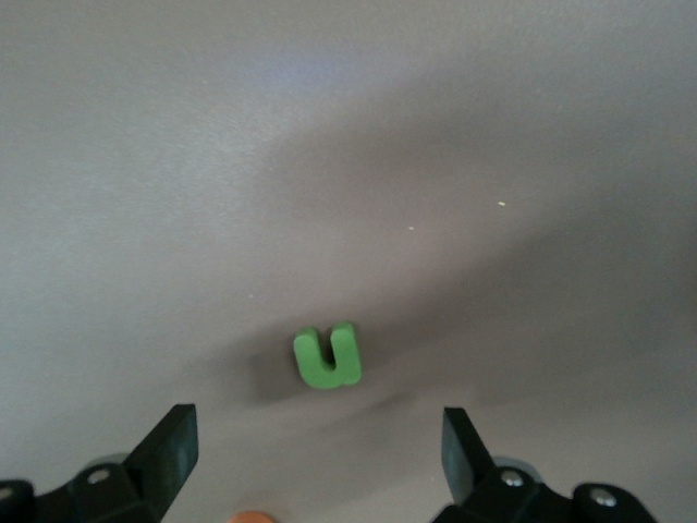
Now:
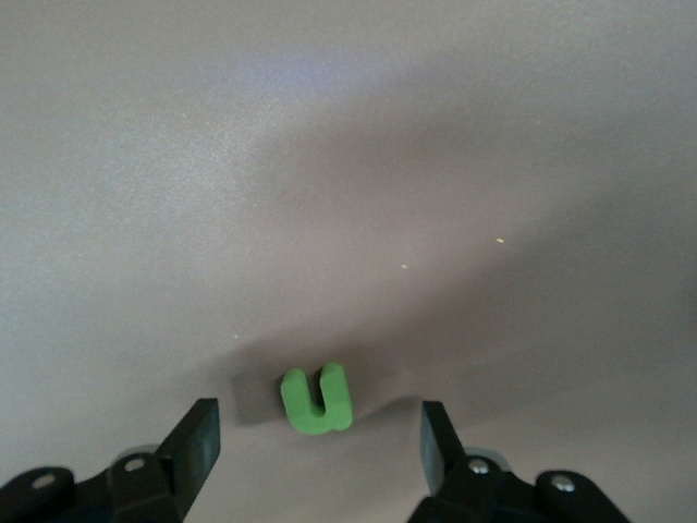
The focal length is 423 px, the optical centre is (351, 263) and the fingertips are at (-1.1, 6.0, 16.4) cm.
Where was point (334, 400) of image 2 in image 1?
[344, 355]
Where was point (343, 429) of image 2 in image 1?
[352, 384]
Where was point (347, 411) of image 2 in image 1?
[357, 366]
